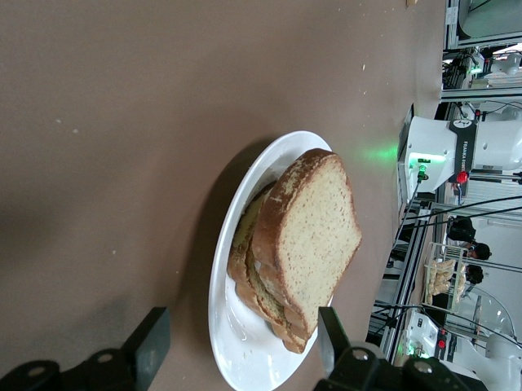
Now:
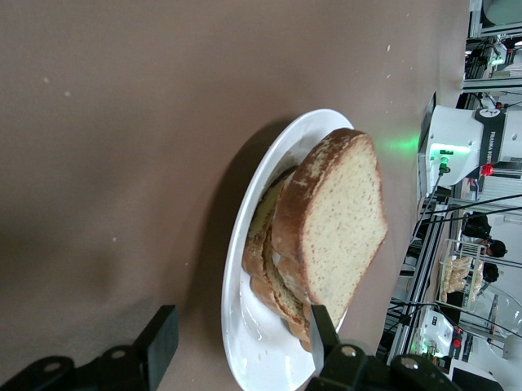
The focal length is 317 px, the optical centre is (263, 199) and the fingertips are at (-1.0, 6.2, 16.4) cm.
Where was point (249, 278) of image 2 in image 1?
[234, 284]
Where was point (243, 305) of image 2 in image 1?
[229, 309]
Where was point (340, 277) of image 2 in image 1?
[317, 281]
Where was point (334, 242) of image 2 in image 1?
[309, 250]
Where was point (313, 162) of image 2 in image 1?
[287, 181]
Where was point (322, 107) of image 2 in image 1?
[298, 129]
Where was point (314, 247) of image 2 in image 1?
[290, 255]
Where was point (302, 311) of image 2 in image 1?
[283, 313]
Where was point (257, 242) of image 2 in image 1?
[240, 251]
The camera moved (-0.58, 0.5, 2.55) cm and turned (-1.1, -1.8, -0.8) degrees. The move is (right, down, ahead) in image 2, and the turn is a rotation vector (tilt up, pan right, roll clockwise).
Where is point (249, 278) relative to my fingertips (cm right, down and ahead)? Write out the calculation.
Same point in image 1: (234, 284)
Lens distortion: small
Without the rotation = (234, 284) rotated by (1.1, 1.8, 0.8) degrees = (243, 277)
Disparity in x = 243 - 249 = -6 px, too small to triangulate
Depth ≈ 22.4 cm
Right of the camera = (x - centre x) · depth / focal length = (249 - 263) · 22.4 / 317 = -1.0 cm
Down from the camera = (y - centre y) · depth / focal length = (278 - 199) · 22.4 / 317 = 5.6 cm
From the fingertips = (right, down, depth) - fingertips = (-1.0, 5.6, 22.4) - (-1.0, 6.2, 16.4) = (0.0, -0.6, 6.0) cm
If I closed now, would that point be between the fingertips? no
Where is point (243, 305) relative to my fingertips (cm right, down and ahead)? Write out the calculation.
Same point in image 1: (229, 309)
Lens distortion: small
Without the rotation = (229, 309) rotated by (1.1, 1.8, 0.8) degrees = (238, 302)
Disparity in x = 238 - 243 = -5 px, too small to triangulate
Depth ≈ 21.6 cm
Right of the camera = (x - centre x) · depth / focal length = (243 - 263) · 21.6 / 317 = -1.4 cm
Down from the camera = (y - centre y) · depth / focal length = (305 - 199) · 21.6 / 317 = 7.2 cm
From the fingertips = (right, down, depth) - fingertips = (-1.4, 7.2, 21.6) - (-1.0, 6.2, 16.4) = (-0.4, 1.0, 5.2) cm
If I closed now, would that point be between the fingertips? no
